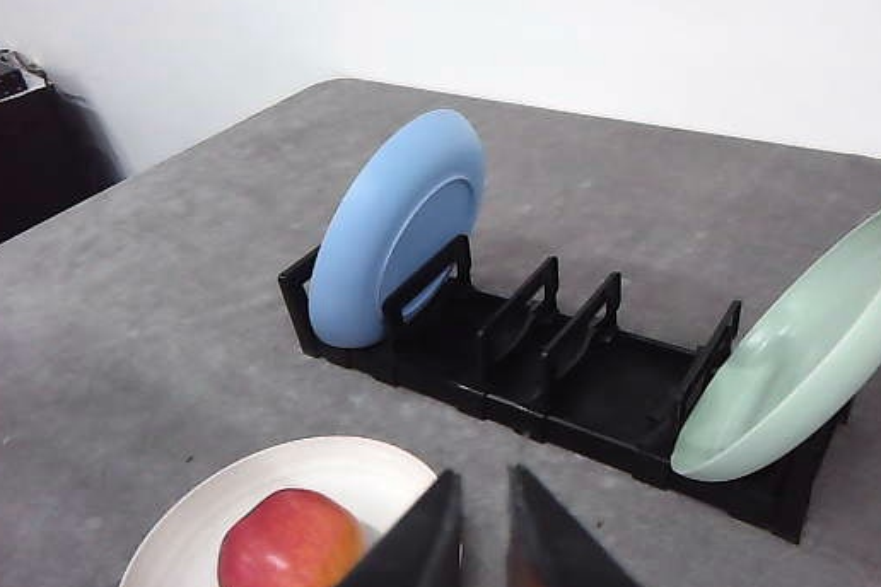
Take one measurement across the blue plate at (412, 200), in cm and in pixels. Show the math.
Physical span ≈ 18.3 cm
Edges: (312, 323), (473, 131)
Span in pixels = √((473 - 312)² + (323 - 131)²) = 251 px
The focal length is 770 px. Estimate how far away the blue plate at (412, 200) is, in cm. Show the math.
Depth = focal length × physical span / span in pixels = 770 × 18.3 / 251 = 56.1 cm
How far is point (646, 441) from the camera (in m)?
0.496
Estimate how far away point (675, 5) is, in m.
0.817
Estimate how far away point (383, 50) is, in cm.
109.9
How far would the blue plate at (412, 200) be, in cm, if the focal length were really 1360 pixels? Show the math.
Depth = focal length × physical span / span in pixels = 1360 × 18.3 / 251 = 99.2 cm
